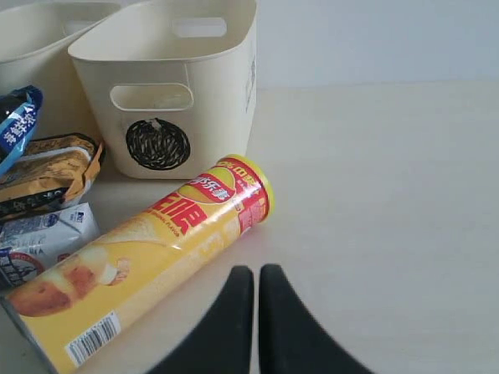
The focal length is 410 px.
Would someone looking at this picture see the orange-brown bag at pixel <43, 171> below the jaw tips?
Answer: no
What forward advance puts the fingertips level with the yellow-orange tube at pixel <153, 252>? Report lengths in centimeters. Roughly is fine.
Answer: 16 centimeters
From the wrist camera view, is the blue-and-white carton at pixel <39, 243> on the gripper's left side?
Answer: yes
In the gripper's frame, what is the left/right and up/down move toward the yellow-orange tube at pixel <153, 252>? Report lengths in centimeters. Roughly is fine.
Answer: left: 7 centimeters and down: 8 centimeters
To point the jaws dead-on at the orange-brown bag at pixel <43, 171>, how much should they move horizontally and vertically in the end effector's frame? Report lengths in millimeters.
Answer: left: 184 millimeters and down: 45 millimeters
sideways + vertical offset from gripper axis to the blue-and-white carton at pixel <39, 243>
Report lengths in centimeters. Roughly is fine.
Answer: left: 17 centimeters and down: 9 centimeters
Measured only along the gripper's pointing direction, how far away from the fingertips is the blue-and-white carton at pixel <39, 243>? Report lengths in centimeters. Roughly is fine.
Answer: 19 centimeters
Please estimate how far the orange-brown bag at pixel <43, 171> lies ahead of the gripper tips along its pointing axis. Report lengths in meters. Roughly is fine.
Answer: 0.24 meters
